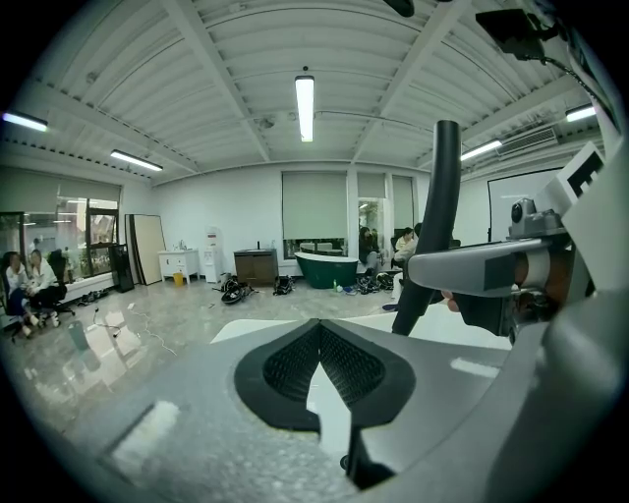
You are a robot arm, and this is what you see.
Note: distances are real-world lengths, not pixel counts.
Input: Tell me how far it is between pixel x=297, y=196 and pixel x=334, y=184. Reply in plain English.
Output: Straight line: 0.89m.
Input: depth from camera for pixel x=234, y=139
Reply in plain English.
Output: 2.08m or so.
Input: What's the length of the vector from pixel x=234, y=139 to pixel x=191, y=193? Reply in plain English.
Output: The distance is about 1.86m.
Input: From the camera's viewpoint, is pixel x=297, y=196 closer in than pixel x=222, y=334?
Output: Nope
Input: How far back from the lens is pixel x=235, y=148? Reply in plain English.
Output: About 2.37m from the camera.
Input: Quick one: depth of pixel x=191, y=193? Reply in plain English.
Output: 2.86m, roughly.
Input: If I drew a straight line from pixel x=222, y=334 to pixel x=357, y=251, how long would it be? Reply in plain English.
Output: About 3.05m apart.
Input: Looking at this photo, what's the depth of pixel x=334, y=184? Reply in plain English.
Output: Estimated at 3.20m.
